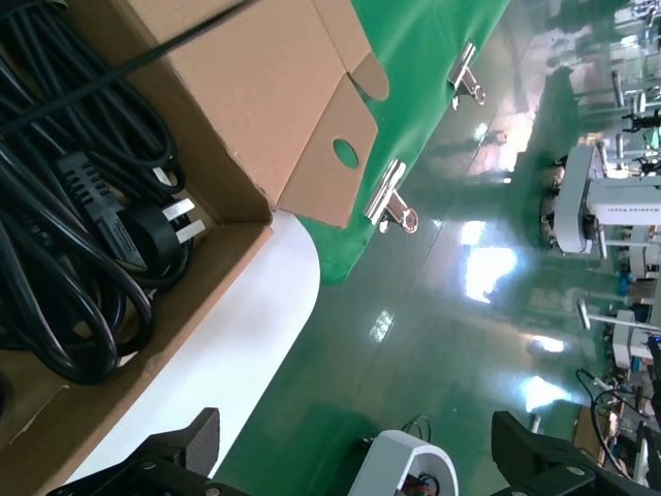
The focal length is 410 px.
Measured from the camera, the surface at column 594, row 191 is 2.80 metres away.
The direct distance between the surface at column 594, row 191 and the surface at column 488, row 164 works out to 1.01 metres.
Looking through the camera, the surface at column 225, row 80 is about 0.20 metres away.
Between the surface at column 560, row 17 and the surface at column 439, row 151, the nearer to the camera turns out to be the surface at column 439, row 151.
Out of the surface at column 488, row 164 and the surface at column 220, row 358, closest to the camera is the surface at column 220, row 358.
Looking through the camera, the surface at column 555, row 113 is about 3.18 metres away.
